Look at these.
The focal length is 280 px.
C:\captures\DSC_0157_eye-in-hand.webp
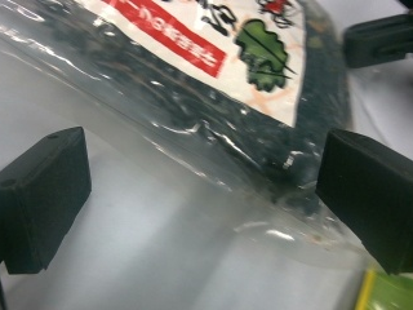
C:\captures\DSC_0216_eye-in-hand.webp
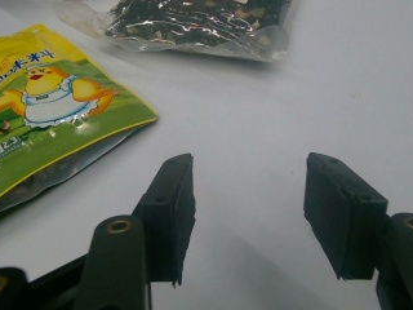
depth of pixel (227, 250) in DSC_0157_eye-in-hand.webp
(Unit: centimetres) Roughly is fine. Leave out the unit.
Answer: 11
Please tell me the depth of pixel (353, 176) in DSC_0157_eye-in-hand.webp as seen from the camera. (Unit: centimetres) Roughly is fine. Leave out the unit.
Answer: 8
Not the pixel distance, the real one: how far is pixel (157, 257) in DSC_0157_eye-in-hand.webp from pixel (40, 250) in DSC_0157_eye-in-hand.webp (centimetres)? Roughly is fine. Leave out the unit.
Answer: 4
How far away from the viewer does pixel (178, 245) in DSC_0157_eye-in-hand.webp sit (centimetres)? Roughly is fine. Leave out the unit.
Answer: 10
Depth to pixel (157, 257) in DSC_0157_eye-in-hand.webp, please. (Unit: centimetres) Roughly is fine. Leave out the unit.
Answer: 10
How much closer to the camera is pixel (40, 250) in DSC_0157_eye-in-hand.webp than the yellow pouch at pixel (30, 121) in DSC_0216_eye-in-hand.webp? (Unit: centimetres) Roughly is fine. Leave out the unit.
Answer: 11
